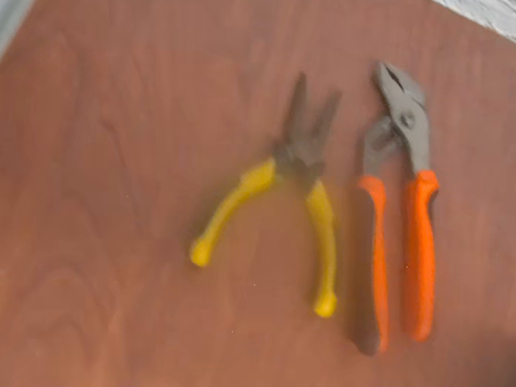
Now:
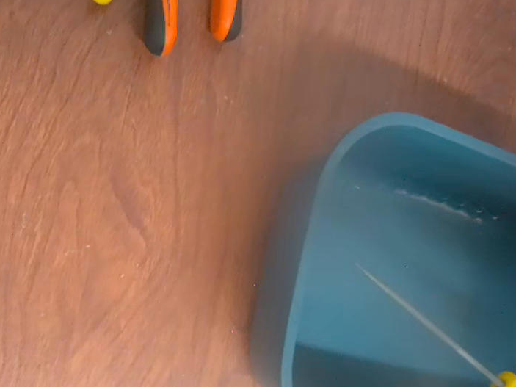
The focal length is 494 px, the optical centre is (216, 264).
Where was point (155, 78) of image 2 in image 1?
[361, 372]
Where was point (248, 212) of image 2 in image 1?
out of view
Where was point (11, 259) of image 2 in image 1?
out of view
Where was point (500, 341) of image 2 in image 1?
out of view
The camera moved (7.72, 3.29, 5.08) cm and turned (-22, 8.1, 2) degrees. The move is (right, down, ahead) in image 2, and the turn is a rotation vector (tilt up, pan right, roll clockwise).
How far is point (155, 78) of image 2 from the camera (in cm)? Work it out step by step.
In image 1: (361, 372)
Lens distortion: small, but non-square pixels can throw off triangulation
Depth ≈ 26.5 cm
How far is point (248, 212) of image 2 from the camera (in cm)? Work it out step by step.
In image 1: out of view, so can't triangulate
Depth ≈ 28.7 cm
